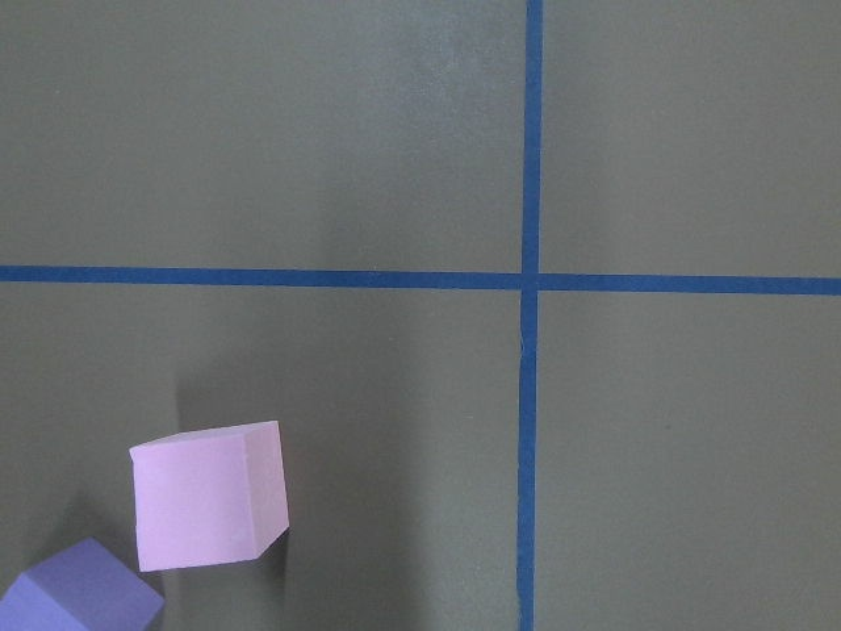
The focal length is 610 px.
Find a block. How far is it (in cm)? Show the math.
Position in the image: (208, 485)
Opposite edges: (135, 505), (284, 488)
Apparent span = √((284 − 135)² + (505 − 488)²) = 150 px
Physical span ≈ 7.9 cm
Distance from the camera = focal length × physical span / apparent span = 610 × 7.9 / 150 = 32.1 cm
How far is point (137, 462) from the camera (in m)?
0.306
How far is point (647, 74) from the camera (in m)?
0.366
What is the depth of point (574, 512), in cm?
35.6
